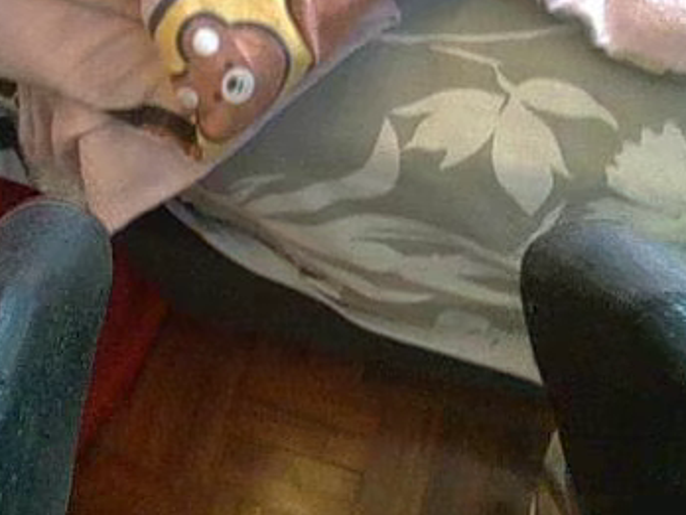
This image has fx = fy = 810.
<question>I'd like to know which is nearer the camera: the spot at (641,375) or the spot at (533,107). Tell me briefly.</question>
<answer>The spot at (641,375), I think.</answer>
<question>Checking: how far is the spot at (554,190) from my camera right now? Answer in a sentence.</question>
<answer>The depth is 34.8 centimetres.</answer>
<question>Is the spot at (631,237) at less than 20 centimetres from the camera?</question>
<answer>yep</answer>
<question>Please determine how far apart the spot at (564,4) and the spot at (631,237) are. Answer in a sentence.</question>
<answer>My estimate is 24.5 centimetres.</answer>
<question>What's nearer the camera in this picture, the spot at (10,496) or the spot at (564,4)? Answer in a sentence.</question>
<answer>The spot at (10,496) is closer.</answer>
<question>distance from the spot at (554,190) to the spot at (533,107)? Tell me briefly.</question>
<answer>About 3.7 centimetres apart.</answer>
